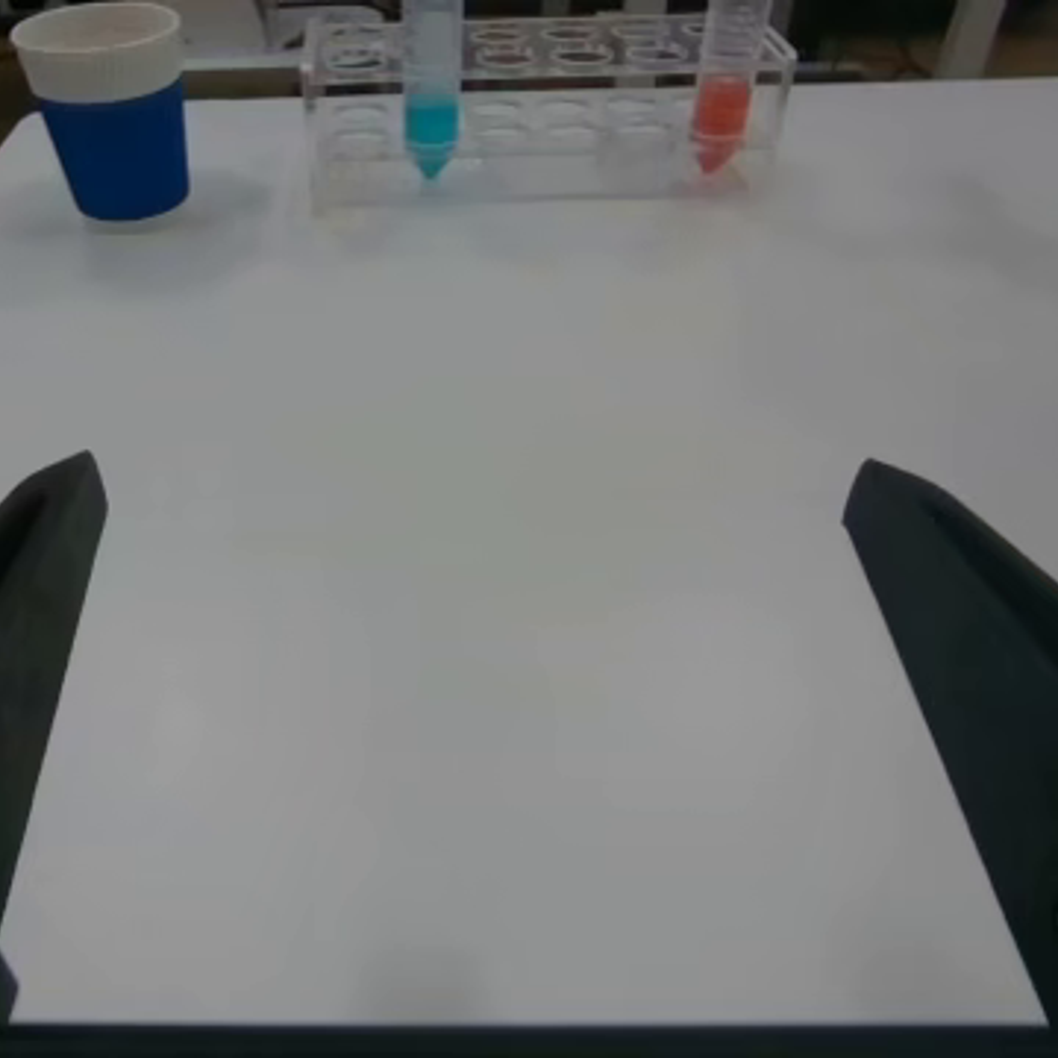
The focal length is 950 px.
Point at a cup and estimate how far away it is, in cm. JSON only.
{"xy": [127, 127], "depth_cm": 44.2}
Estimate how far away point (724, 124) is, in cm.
47.5
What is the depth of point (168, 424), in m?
0.367
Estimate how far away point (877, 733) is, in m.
0.260
